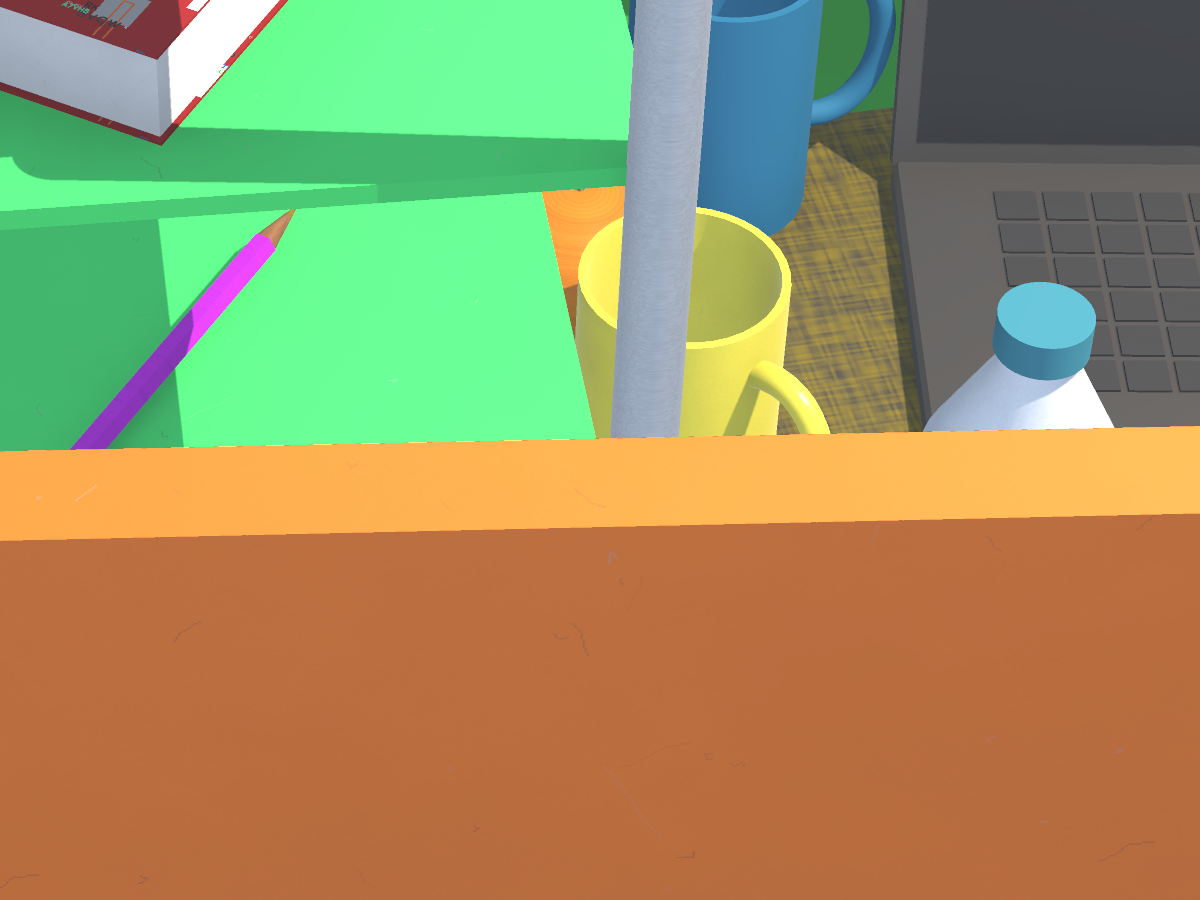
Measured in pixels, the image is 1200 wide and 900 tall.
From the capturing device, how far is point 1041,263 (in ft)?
4.80

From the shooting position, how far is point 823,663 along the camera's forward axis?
2.097 feet

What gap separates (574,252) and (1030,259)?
19.5 centimetres

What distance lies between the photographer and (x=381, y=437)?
1155 mm

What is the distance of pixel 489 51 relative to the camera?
3.359 ft

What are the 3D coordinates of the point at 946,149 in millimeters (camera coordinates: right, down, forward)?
(134, -117, 1502)

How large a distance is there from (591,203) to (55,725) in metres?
0.76

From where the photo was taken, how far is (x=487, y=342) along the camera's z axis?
1186 mm

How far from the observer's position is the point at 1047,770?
0.66 meters

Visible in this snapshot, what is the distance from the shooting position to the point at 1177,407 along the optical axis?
1411 millimetres

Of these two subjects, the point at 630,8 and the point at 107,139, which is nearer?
the point at 107,139

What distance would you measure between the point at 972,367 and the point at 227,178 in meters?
0.50

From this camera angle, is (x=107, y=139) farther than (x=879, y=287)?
No

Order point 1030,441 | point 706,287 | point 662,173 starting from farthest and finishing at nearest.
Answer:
point 706,287 > point 662,173 > point 1030,441

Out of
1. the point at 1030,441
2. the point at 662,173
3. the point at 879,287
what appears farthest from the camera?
the point at 879,287

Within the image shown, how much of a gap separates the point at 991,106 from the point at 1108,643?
2.855ft

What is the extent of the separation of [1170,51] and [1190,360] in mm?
131

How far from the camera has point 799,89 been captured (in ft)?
4.74

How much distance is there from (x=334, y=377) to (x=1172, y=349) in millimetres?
391

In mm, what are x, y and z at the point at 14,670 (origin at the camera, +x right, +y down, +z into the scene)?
(-95, 36, 626)

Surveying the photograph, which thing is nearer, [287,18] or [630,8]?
[287,18]

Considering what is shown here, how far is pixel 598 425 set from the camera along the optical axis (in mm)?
1328

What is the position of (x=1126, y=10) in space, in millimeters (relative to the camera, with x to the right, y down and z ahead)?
(200, -167, 1474)
